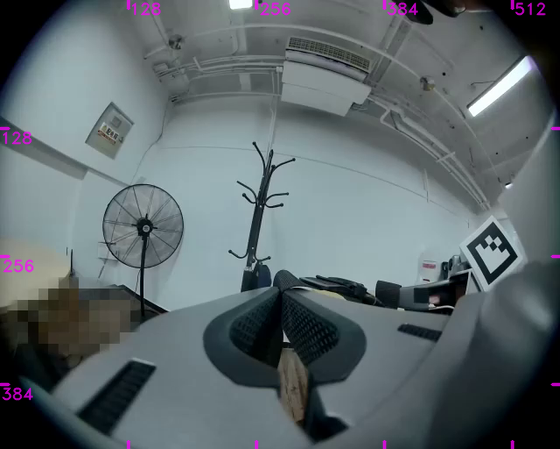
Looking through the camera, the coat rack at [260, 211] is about 0.79 metres away.
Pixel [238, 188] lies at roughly 1.41 metres from the camera.
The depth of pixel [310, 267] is 1.34 metres.
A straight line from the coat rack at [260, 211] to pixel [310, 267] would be 0.89 metres long.
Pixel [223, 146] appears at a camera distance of 1.47 metres.
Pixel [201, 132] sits 1.49 metres from the camera.
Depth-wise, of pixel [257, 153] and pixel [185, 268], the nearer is pixel [185, 268].
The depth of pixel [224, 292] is 1.25 metres.
